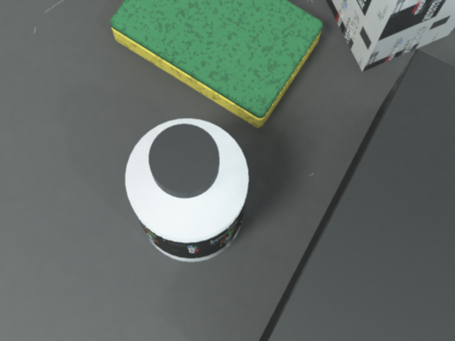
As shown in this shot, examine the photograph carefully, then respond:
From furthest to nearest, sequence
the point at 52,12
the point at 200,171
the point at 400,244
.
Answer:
the point at 52,12 > the point at 400,244 > the point at 200,171

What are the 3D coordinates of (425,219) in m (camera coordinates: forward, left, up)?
(0.393, -0.089, -0.022)

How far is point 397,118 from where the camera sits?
40.4 cm

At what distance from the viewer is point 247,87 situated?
18.94 inches

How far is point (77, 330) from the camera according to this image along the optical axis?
0.476 m

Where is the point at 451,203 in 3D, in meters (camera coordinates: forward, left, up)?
(0.395, -0.101, -0.015)

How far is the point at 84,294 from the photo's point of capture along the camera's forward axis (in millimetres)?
481

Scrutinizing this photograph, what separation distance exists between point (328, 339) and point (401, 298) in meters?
0.037

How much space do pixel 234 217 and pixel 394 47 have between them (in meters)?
0.153

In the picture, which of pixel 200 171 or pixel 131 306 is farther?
pixel 131 306

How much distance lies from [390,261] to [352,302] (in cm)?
2.5

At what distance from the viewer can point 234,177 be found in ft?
1.295

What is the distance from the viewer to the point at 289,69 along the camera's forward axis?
484 millimetres

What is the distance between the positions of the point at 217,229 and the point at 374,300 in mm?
77

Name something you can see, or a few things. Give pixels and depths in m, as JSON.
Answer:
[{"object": "sponge", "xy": [223, 47], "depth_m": 0.486}]

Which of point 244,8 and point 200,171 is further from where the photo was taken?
point 244,8

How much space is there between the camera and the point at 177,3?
49.2 cm

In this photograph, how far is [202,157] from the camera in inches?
14.45
